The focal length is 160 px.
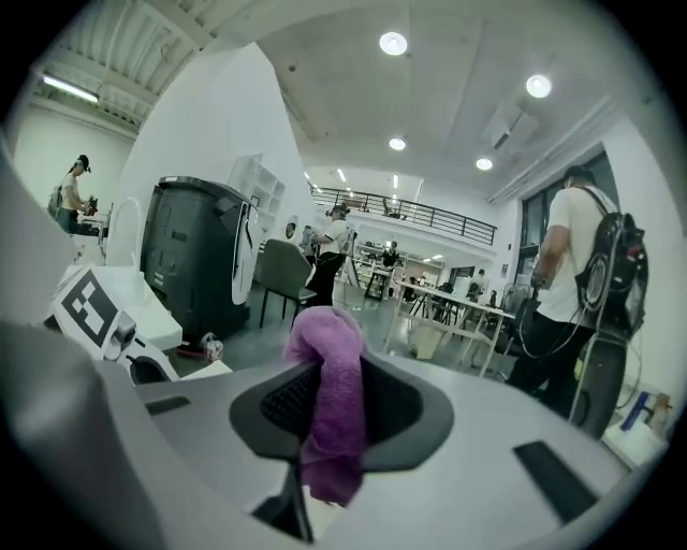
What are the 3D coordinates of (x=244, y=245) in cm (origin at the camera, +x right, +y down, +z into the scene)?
(-68.6, -17.9, 100.4)

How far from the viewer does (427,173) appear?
4.30 metres

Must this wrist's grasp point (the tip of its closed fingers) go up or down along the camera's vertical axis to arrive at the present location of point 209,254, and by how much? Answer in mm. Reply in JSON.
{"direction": "up", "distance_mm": 148}

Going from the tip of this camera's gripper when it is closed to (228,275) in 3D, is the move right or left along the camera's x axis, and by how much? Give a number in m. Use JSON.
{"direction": "left", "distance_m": 0.728}

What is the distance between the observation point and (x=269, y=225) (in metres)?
2.46

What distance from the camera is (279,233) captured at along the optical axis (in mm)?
2845

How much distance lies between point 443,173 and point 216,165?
18.435ft

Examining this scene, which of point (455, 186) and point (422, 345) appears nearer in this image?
point (422, 345)

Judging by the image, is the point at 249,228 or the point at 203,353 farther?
the point at 249,228

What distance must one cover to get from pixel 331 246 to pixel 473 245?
15.371 feet

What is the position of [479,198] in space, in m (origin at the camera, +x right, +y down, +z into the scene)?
(4.474, -2.424, 4.150)

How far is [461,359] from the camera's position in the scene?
1.42 meters

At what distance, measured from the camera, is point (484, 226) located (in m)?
4.07

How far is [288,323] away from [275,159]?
248.9 cm

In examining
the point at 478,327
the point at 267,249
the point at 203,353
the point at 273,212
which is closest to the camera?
the point at 203,353

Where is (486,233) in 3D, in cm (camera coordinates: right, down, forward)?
(444.6, -117.8, 400.1)

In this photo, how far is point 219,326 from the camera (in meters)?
0.88

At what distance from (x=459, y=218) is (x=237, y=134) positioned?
572.8 cm

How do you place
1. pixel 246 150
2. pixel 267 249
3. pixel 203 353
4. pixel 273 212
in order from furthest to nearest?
pixel 273 212, pixel 246 150, pixel 267 249, pixel 203 353

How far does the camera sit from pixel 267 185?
2135 mm

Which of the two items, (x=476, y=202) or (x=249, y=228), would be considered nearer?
(x=249, y=228)

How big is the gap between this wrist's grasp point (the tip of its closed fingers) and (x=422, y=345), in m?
1.65

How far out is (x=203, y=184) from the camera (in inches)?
23.37

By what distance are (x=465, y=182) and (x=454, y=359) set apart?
524.0 cm

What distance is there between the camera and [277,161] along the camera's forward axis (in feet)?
7.36

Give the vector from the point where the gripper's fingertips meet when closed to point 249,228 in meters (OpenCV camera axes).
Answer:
(-0.654, -0.356, 0.914)

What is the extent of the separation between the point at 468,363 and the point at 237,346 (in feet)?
7.27
